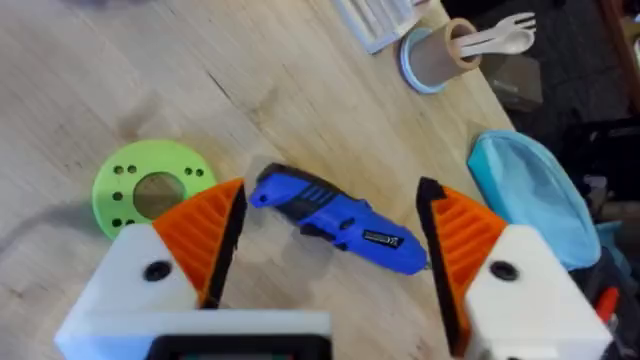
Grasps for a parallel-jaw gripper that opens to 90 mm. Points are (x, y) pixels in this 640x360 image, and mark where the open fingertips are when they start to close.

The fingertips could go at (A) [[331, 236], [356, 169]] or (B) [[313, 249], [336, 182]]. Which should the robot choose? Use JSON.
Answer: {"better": "B", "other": "finger_hits_object"}

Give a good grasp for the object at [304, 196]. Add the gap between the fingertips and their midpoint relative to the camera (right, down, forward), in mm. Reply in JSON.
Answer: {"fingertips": [[324, 256], [351, 186]], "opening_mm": 76, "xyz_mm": [14, 46, 367]}

